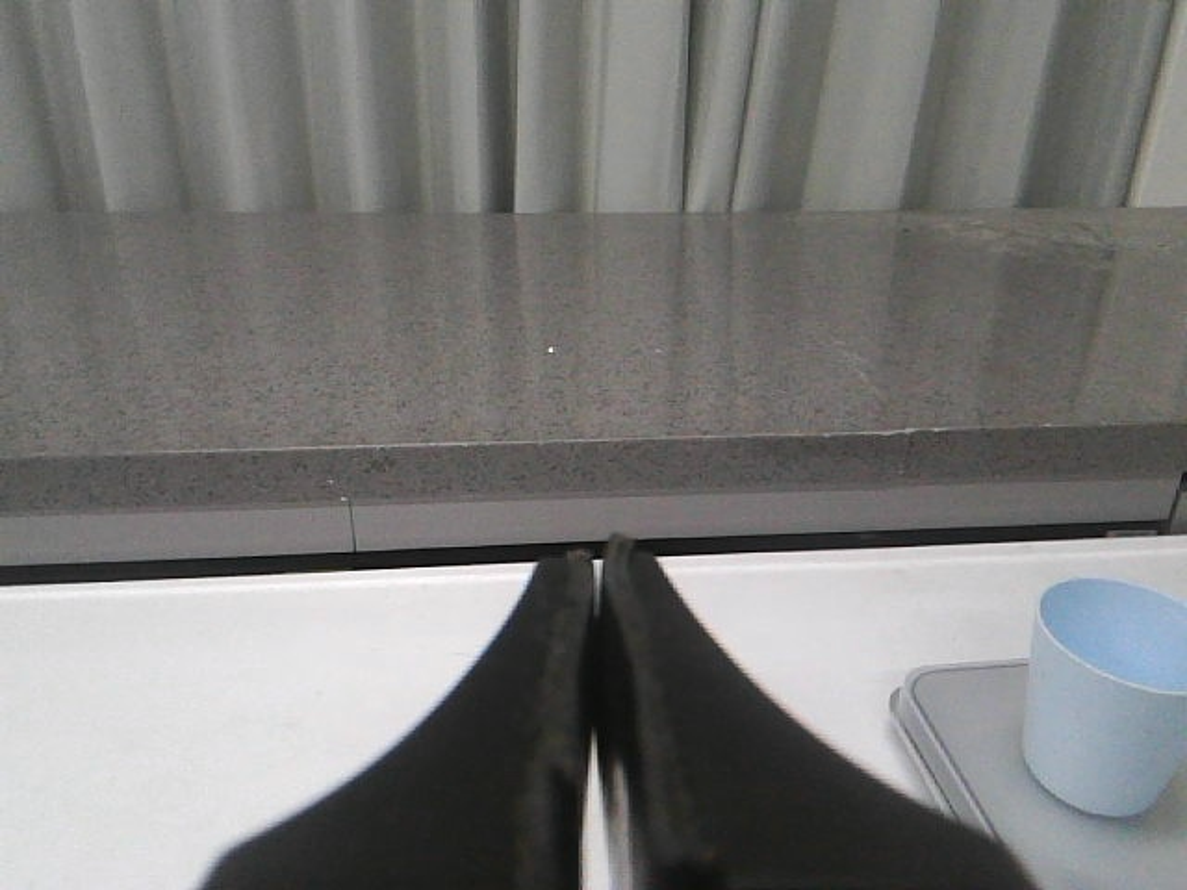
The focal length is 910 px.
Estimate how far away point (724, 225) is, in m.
1.103
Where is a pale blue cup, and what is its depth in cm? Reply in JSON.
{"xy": [1106, 677], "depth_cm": 36.2}
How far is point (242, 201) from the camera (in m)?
1.114
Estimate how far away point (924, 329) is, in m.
0.779
